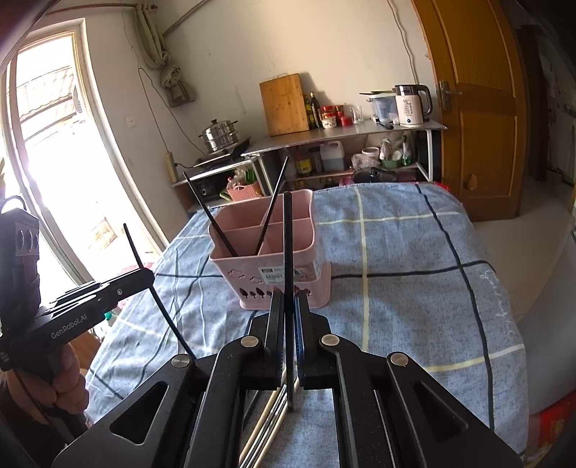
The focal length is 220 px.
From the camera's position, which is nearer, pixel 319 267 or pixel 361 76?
pixel 319 267

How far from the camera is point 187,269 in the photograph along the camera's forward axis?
0.48 meters

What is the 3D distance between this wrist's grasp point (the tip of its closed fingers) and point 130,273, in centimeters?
13.9

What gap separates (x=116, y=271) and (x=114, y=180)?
1.67m

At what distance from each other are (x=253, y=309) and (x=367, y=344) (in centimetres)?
18.4

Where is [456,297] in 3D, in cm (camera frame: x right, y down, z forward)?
(23.5, 7.7, 23.4)

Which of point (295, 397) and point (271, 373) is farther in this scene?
point (295, 397)

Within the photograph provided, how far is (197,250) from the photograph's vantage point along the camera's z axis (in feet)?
1.75

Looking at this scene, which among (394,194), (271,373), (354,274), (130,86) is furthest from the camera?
(130,86)

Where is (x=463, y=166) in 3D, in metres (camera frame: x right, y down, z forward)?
(1.123, -0.478, 1.016)

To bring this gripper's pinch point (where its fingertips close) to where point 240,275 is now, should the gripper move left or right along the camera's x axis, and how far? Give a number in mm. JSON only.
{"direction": "left", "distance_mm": 65}

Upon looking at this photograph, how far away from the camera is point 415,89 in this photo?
78.7cm

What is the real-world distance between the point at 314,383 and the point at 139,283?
0.17 metres

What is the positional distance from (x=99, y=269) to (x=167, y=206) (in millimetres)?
2304

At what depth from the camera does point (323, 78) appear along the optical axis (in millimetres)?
1219

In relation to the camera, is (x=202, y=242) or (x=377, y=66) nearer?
(x=202, y=242)

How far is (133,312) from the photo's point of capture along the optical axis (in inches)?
16.01

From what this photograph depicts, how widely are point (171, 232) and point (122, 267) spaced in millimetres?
1439

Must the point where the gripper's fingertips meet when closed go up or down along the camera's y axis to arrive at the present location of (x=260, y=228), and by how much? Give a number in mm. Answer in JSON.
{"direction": "up", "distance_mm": 54}

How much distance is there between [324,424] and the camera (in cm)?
17.5

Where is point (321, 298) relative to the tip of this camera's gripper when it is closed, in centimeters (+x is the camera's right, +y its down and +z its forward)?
(4.8, 4.4, 17.7)

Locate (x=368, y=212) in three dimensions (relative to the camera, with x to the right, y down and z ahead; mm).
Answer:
(178, -63, 459)

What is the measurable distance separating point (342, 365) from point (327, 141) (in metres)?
1.55

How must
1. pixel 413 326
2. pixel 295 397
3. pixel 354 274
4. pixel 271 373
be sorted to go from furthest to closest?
pixel 354 274 > pixel 413 326 > pixel 295 397 > pixel 271 373

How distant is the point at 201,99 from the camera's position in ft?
4.80

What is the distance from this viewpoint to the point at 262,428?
0.18 meters

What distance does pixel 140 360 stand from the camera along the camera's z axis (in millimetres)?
291
